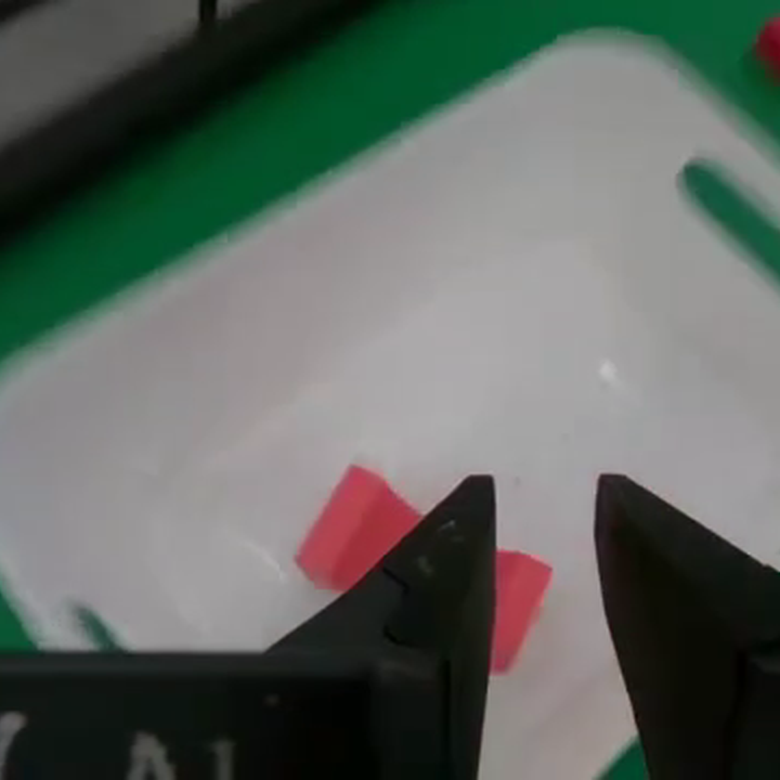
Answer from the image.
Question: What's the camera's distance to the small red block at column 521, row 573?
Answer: 184 mm.

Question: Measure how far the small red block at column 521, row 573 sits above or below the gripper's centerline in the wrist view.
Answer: Down 51 mm.

